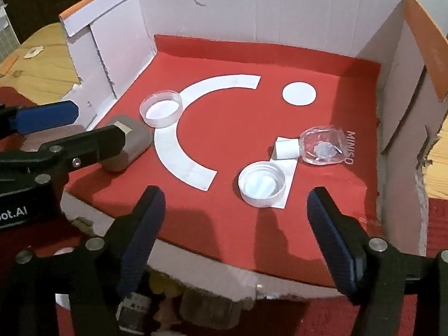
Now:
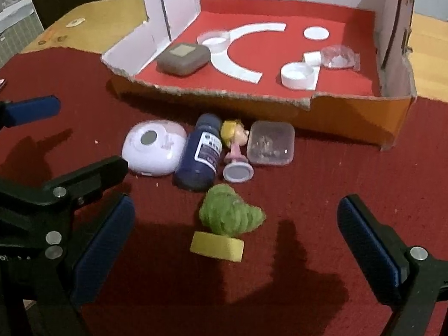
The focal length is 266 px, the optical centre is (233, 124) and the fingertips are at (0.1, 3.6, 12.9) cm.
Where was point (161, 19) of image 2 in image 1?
[100, 75]
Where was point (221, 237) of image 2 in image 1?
out of view
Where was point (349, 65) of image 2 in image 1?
[338, 159]
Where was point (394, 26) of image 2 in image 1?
[409, 106]
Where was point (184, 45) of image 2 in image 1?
[120, 123]
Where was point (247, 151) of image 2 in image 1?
[181, 310]
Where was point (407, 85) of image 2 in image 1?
[416, 229]
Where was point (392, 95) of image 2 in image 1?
[393, 222]
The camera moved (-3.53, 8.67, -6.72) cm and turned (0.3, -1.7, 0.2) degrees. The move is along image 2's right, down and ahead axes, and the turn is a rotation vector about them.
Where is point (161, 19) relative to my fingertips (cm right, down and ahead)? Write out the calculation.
Same point in image 1: (100, 75)
Lens distortion: too large to triangulate
Depth ≈ 31.1 cm
Right of the camera ≈ -9.1 cm
Down from the camera ≈ -13.4 cm
From the fingertips = (right, down, depth) - fingertips = (-9.1, -13.4, 31.1) - (0.1, 3.6, 12.9) = (-9.2, -17.0, 18.2) cm
Between the fingers? no
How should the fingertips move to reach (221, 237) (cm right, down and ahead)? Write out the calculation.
Same point in image 1: out of view, so can't triangulate
Depth ≈ 13.2 cm
Right of the camera ≈ -0.6 cm
Down from the camera ≈ 6.0 cm
From the fingertips = (right, down, depth) - fingertips = (-0.6, 6.0, 13.2) - (0.1, 3.6, 12.9) = (-0.7, 2.4, 0.3) cm
Between the fingers? no
